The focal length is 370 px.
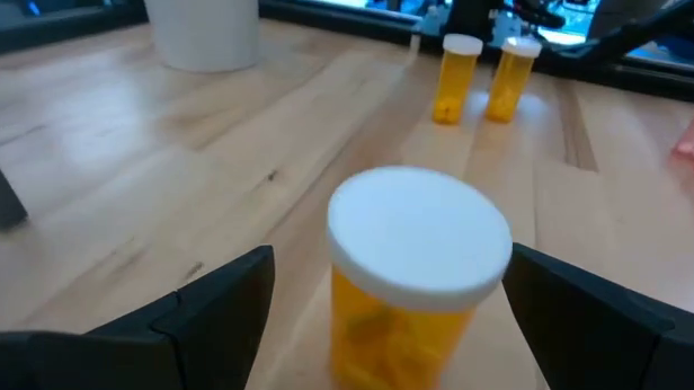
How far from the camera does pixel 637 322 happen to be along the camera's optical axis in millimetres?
60

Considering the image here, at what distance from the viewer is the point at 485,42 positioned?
1.360 feet

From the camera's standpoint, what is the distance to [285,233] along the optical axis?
0.581ft

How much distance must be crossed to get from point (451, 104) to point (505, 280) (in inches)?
7.93

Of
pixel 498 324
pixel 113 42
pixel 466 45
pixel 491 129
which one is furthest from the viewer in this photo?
pixel 113 42

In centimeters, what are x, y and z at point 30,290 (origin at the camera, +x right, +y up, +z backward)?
(-12.3, -3.7, -14.3)

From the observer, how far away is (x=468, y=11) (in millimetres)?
413

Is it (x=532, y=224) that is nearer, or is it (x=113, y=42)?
(x=532, y=224)

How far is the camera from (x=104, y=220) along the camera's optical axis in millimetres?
175

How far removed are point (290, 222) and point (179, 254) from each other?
0.170 feet

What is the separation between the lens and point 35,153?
21.3 centimetres

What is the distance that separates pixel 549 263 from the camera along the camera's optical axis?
0.09 m

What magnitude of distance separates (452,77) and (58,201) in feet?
0.83

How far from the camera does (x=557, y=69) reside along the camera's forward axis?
1.341 feet

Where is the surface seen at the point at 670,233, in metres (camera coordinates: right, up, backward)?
(0.180, -0.022, -0.197)

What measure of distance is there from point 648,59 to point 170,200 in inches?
19.90

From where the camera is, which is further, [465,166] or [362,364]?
[465,166]
